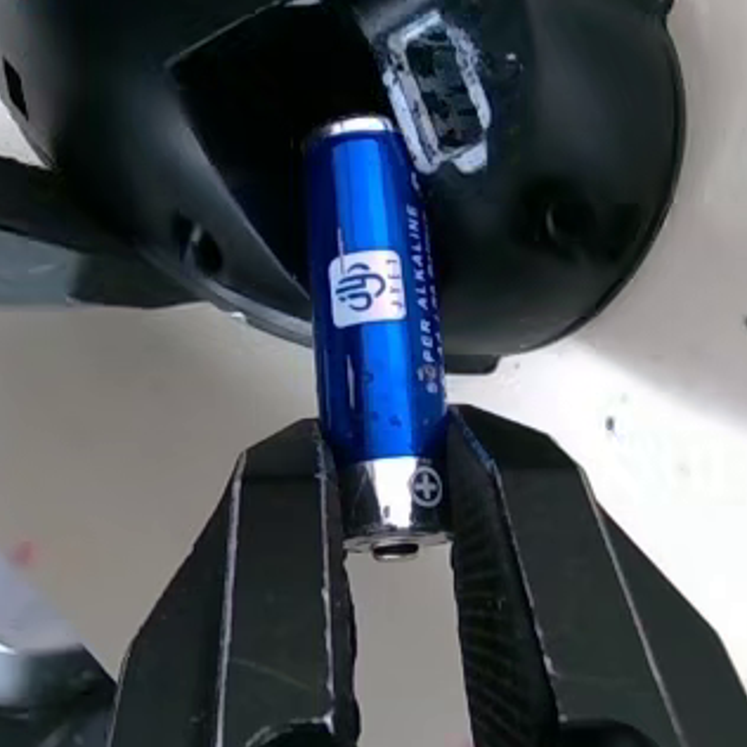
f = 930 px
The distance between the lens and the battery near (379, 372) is 9.6 cm.
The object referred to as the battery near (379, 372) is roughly 4.8 cm long.
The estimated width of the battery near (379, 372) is 1.4 cm.
